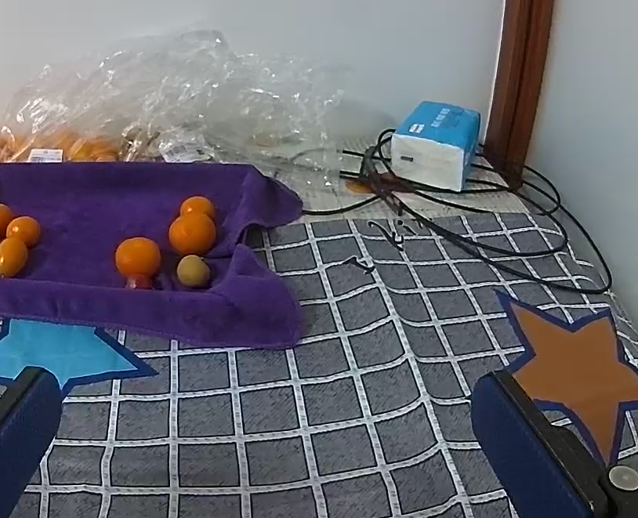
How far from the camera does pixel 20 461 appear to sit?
0.079 metres

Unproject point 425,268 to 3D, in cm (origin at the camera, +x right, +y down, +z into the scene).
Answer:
(9.8, 0.9, 43.8)

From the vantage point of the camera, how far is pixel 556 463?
2.98 inches

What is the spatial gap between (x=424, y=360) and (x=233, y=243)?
18.6 cm

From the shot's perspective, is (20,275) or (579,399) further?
(20,275)

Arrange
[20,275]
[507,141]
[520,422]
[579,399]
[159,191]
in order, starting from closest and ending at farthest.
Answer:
[520,422]
[579,399]
[20,275]
[159,191]
[507,141]

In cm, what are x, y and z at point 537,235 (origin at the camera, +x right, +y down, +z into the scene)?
(24.0, -2.3, 49.2)

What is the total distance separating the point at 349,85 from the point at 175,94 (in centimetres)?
23.9

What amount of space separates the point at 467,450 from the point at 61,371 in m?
0.290

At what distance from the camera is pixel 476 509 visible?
251 millimetres

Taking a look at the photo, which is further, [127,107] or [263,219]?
[127,107]

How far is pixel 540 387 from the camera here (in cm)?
32.9

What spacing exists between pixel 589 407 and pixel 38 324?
44.1cm

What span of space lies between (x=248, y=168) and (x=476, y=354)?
0.293 metres

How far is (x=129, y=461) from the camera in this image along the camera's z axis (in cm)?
26.9

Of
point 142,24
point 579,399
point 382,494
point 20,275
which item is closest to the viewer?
point 382,494

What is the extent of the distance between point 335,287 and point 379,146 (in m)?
0.266

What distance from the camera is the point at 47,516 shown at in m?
0.227

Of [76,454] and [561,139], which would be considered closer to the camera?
[76,454]

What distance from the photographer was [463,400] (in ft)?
1.042

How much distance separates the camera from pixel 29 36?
512mm

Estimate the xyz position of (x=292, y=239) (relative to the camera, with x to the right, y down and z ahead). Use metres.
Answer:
(-0.025, -0.018, 0.458)

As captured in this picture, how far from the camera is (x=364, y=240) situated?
0.458 meters
